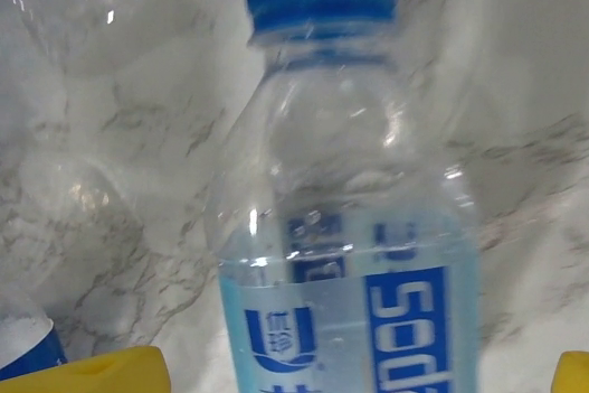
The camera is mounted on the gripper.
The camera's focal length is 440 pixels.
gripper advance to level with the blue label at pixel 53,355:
0.020 m.
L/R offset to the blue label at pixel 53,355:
0.087 m to the left.
